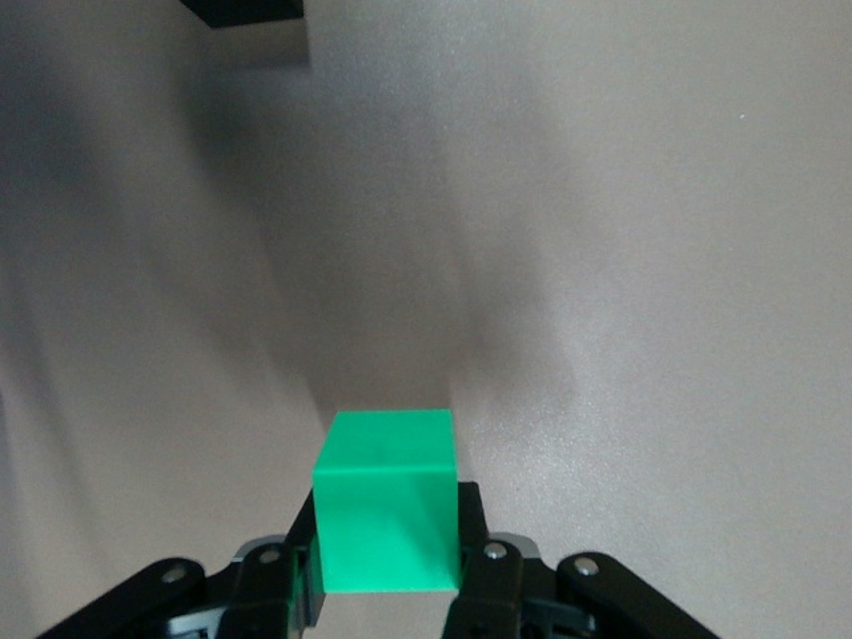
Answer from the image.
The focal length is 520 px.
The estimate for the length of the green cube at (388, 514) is 0.051 m.
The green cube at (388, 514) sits 0.124 m from the camera.
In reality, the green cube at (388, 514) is 0.034 m wide.
